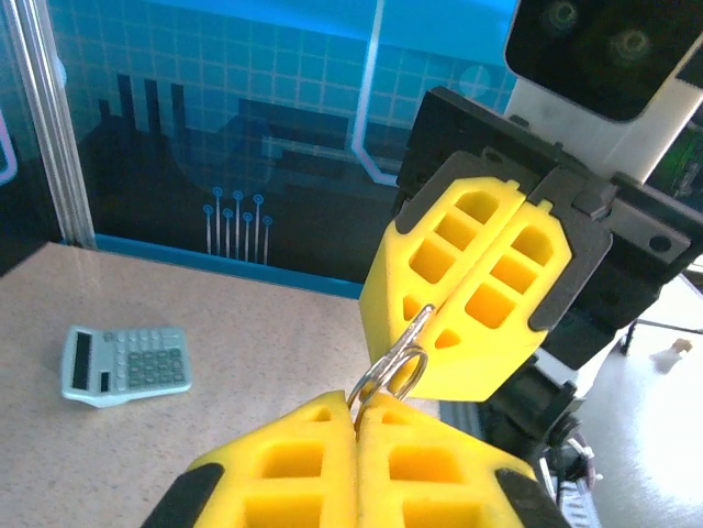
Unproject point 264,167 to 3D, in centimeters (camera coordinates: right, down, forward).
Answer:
(-14.6, -16.0, 71.5)

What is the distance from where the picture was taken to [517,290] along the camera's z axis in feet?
0.381

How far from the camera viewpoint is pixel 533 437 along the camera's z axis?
1.491 ft

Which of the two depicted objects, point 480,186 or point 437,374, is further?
point 480,186

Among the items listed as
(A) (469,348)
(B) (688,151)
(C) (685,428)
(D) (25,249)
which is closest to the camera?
(A) (469,348)

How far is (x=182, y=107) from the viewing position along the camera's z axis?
674mm

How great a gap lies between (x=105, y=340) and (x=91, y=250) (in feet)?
1.086

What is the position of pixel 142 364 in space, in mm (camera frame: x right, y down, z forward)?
(-271, 131, 551)

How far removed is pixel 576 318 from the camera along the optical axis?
0.155m

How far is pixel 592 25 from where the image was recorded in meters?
0.104

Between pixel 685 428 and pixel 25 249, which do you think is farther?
pixel 25 249

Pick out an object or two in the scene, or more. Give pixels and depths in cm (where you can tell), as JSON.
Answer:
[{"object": "silver wire keyring", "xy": [392, 372]}, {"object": "pale green calculator", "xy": [124, 363], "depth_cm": 54.6}, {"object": "slim flat metal key", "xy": [420, 326], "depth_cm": 10.1}]

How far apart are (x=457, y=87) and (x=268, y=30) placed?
0.282m

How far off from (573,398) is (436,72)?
1.511 ft

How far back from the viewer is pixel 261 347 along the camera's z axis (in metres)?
0.638

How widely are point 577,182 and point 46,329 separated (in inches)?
27.53

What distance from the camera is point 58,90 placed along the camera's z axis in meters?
0.667

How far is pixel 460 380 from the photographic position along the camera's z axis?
109mm
